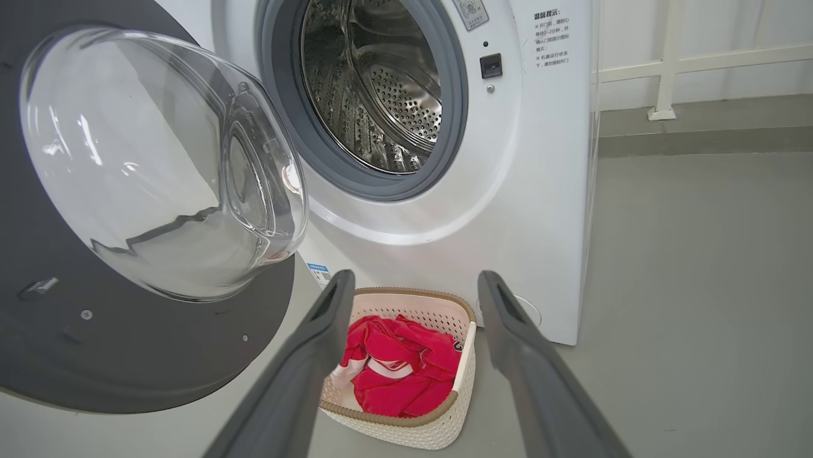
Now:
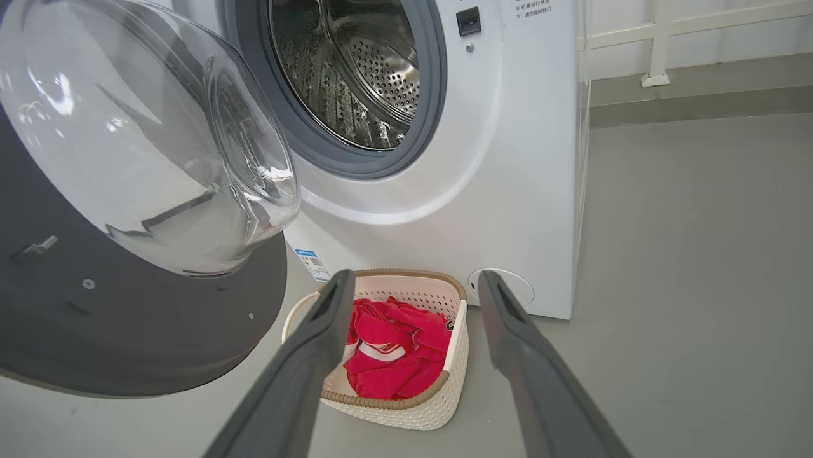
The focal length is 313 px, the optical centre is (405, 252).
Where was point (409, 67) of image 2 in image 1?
[425, 95]
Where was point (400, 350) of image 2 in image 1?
[408, 368]
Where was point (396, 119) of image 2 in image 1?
[411, 143]
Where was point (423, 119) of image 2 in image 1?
[442, 148]
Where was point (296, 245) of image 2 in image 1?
[309, 258]
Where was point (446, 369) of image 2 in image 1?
[455, 390]
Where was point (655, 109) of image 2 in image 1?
[662, 142]
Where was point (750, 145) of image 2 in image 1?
[754, 181]
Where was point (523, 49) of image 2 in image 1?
[540, 93]
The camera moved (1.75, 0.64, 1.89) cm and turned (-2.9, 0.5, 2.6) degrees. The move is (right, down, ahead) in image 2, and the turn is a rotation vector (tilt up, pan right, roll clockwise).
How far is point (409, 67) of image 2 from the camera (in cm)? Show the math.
In image 1: (425, 95)
Lens distortion: small
Without the rotation = (425, 95) rotated by (2.9, -0.5, -2.6) degrees = (415, 74)
Parallax in y = 74 - 67 = 7 px, too small to triangulate
Depth: about 75.0 cm
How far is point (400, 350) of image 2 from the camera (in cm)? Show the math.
In image 1: (408, 368)
Lens distortion: small
Without the rotation = (408, 368) rotated by (2.9, -0.5, -2.6) degrees = (410, 350)
Parallax in x = 410 - 400 = 10 px
Pixels from centre = 410 - 405 = 5 px
Depth = (focal length * move right - pixels from centre * move ahead) / parallax = (313 * 1.75 - 5 * 1.89) / 10 = (547.75 - 9.45) / 10 = 538.3 / 10 = 53.8 cm
